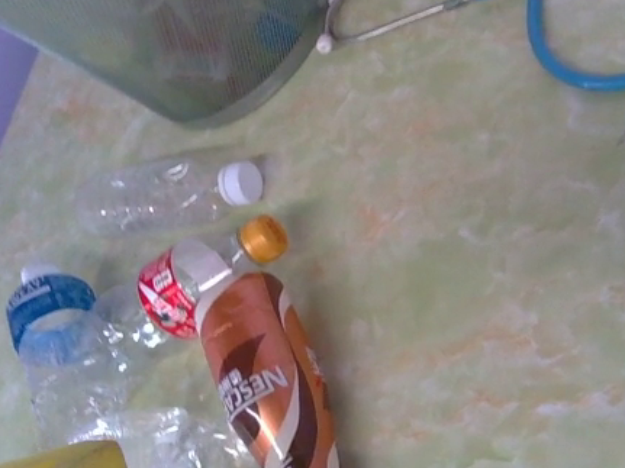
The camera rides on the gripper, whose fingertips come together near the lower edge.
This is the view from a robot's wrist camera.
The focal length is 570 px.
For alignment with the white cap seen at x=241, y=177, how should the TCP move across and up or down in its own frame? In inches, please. The gripper should go 4.5 inches left and 2.3 inches down.
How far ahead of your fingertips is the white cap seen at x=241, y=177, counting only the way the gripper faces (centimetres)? Around 32.2 centimetres to go.
